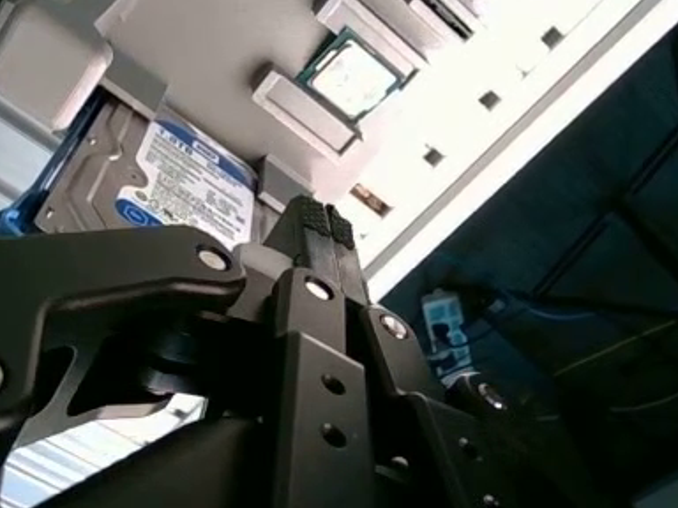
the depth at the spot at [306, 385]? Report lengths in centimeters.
about 9 cm
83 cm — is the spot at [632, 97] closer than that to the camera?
no
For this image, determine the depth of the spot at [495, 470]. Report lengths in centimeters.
about 9 cm
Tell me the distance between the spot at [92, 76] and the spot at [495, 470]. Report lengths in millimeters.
about 164 mm
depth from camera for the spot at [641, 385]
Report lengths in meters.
about 1.58 m
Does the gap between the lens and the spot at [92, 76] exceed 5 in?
yes
